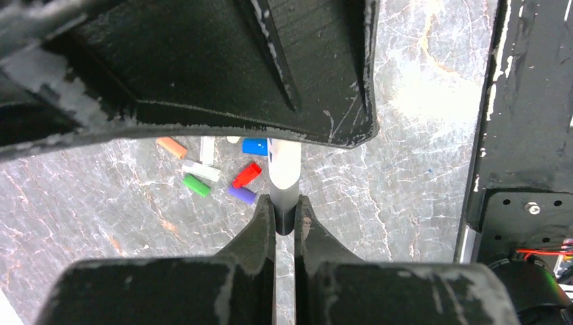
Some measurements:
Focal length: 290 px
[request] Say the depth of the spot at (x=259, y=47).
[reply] 6.4 cm.
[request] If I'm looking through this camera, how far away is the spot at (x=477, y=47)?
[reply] 22.8 cm.
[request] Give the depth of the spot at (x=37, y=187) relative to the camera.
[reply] 38.3 cm.
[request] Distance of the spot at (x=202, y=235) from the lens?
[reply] 36.3 cm.
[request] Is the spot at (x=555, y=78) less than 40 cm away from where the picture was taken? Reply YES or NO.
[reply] YES.
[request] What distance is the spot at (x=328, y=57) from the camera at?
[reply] 7.3 cm.
